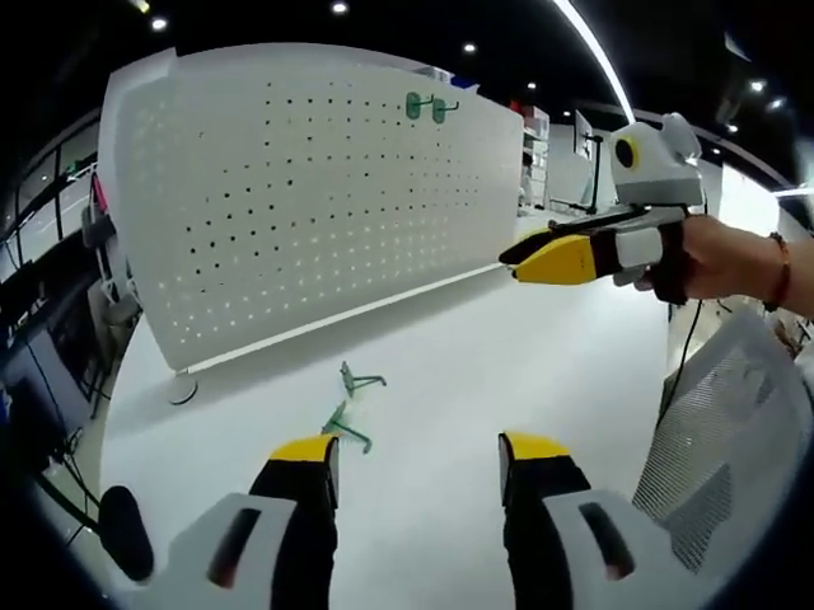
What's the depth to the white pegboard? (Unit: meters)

Around 0.250 m.

